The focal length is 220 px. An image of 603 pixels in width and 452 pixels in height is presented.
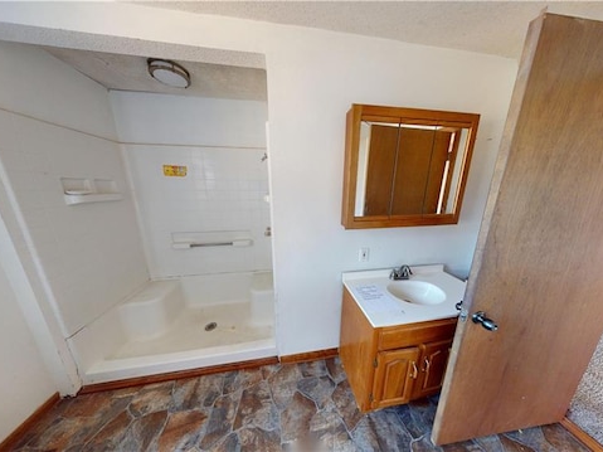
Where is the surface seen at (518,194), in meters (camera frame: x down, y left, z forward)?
(-0.11, -0.77, 0.75)

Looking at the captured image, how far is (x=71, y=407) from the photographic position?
1413mm

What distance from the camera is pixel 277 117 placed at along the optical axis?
49.1 inches

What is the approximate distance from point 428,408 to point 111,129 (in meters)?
3.22

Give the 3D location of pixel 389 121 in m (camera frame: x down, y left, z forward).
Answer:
(-0.61, -0.52, 1.27)

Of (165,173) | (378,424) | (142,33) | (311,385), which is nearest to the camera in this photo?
(142,33)

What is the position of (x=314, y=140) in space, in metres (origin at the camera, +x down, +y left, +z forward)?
(-0.52, -0.08, 1.31)

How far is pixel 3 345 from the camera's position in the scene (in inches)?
47.6

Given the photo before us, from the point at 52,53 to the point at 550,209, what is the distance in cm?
279

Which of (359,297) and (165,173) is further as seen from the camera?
(165,173)

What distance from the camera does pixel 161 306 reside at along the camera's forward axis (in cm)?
207

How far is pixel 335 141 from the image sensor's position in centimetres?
133

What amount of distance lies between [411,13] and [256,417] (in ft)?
7.71

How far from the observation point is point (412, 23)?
1094mm

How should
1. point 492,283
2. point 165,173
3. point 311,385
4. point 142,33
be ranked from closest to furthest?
point 492,283 < point 142,33 < point 311,385 < point 165,173

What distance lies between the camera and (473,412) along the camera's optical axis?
1.09m

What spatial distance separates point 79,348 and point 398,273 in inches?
87.6

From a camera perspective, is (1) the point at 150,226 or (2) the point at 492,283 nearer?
(2) the point at 492,283

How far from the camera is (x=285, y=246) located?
4.78 feet

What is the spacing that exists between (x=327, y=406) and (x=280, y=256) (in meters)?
1.01

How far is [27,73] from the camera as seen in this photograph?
1321 mm

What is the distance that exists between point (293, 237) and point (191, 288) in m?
1.63
